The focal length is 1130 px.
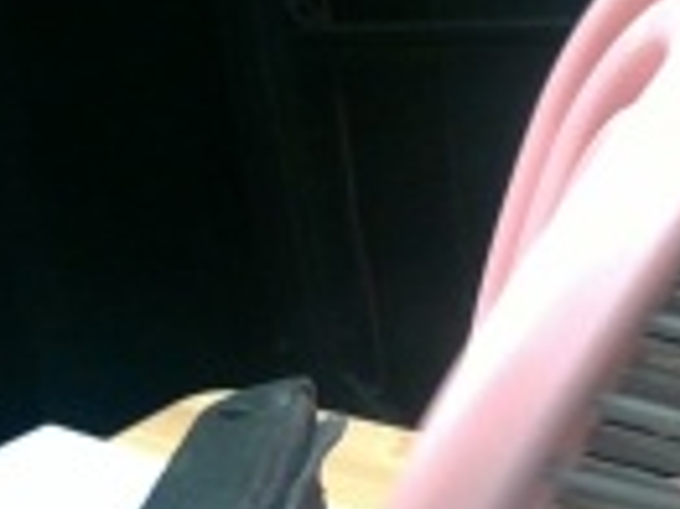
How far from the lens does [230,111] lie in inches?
57.21

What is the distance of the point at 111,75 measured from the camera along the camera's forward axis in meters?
1.372

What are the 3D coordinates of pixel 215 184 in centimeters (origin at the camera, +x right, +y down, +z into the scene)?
(-15.2, -8.4, 147.5)

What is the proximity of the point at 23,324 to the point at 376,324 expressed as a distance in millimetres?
445

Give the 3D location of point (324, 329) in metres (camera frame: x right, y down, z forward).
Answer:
(-0.016, 0.099, 1.464)

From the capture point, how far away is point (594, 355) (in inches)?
2.68

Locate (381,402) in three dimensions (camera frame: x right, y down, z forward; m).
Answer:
(0.060, 0.204, 1.542)

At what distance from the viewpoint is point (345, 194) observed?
145.4cm

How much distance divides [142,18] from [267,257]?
0.315m

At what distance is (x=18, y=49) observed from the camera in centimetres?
129.5

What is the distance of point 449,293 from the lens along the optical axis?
143.2 centimetres

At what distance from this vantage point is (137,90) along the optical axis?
4.582 feet

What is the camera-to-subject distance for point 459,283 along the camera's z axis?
1.417m

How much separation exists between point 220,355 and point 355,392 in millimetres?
184

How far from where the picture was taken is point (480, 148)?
1.370 metres
